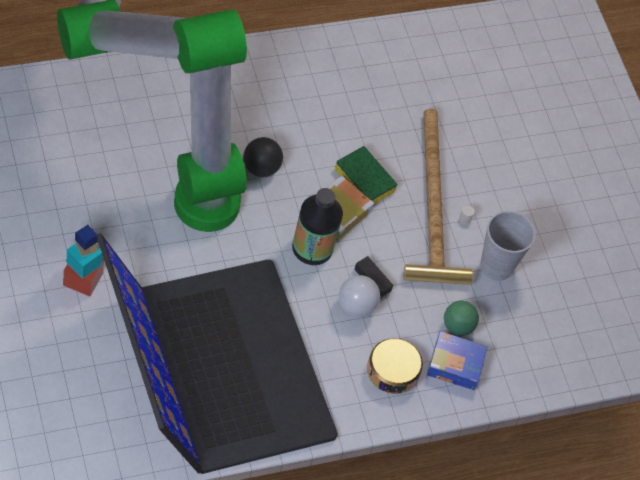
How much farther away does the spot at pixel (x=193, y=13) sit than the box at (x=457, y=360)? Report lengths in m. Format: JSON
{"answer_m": 1.36}

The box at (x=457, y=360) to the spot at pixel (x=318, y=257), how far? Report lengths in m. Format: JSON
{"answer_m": 0.28}

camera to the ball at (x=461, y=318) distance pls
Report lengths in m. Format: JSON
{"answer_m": 2.94}

